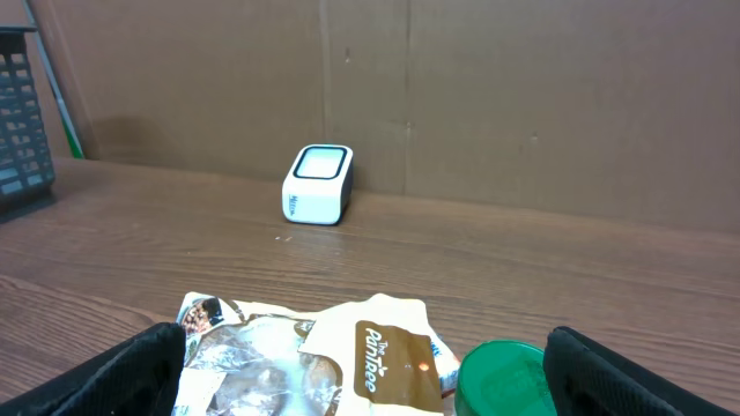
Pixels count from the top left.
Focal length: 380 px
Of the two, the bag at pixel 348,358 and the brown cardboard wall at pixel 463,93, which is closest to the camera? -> bag
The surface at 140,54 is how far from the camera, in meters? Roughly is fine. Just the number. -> 0.75
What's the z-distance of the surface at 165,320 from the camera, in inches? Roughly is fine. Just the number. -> 15
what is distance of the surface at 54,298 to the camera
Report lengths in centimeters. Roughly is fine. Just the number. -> 41
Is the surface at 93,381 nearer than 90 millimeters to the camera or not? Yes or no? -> Yes.
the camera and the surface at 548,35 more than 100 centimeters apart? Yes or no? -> No.
